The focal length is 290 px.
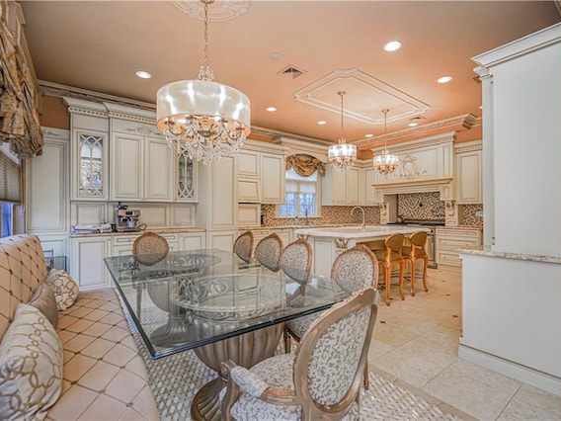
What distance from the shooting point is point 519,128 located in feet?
6.75

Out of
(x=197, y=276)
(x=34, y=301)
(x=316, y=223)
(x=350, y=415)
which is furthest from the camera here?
(x=316, y=223)

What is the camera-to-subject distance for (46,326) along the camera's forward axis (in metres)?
1.29

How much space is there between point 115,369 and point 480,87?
4963 millimetres

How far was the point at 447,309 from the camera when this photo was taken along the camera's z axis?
345cm

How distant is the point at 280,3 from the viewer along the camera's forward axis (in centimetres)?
234

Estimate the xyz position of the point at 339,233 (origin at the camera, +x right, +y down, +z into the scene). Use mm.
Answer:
(777, 307, 3815)

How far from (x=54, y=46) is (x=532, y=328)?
4.86 metres

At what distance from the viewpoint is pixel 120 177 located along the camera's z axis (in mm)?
4193

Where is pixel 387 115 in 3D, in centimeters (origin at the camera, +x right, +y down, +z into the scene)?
(193, -171, 519)

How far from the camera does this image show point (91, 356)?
1448mm

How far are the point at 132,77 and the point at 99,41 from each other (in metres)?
0.80

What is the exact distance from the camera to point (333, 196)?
7010 millimetres

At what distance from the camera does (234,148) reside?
249cm

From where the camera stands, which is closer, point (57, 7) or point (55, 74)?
point (57, 7)

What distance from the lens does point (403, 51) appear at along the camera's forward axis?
3056 millimetres

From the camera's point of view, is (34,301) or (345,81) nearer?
(34,301)

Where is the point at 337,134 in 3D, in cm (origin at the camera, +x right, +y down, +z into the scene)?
(129, -171, 657)

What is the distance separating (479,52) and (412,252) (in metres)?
2.47

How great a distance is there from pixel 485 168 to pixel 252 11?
2.38 m

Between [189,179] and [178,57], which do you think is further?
[189,179]

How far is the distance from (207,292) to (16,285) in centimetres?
98

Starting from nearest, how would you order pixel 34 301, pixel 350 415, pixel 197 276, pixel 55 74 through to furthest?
pixel 350 415 < pixel 34 301 < pixel 197 276 < pixel 55 74
